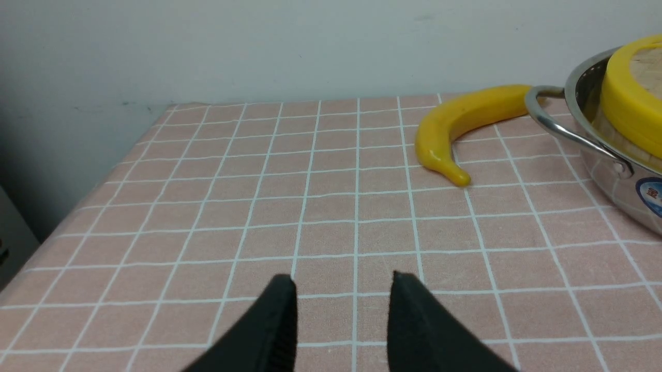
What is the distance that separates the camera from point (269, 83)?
52.8 centimetres

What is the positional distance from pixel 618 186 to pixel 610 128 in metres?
0.041

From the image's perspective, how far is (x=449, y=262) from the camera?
30.5 cm

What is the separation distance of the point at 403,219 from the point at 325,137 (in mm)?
144

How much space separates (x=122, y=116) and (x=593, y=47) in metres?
0.531

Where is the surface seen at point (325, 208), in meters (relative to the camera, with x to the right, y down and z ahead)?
(-0.006, 0.013, 0.362)

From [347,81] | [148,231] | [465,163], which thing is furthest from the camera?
[347,81]

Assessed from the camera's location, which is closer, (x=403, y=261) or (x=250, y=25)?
(x=403, y=261)

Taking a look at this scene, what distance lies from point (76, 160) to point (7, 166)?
10.0 centimetres

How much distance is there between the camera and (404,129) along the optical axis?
45.3cm

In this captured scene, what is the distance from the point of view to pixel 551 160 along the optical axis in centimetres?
39.0

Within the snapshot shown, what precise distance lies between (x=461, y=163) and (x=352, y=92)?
0.593 ft

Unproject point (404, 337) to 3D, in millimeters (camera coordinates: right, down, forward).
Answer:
(15, 31, 99)

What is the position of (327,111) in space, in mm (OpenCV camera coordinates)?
(-6, -87, 501)

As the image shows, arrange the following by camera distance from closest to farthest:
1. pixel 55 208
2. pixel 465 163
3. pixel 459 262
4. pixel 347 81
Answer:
pixel 459 262 → pixel 465 163 → pixel 347 81 → pixel 55 208

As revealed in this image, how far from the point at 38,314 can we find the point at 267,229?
155 mm

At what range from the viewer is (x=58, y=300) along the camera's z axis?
0.305 m

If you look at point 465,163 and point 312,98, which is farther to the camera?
point 312,98

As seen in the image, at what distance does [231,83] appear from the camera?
53.1 centimetres

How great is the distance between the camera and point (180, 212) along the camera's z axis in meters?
0.374

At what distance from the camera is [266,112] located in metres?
0.510

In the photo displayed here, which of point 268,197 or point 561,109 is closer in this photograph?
point 268,197

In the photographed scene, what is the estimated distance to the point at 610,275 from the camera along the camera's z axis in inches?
11.25
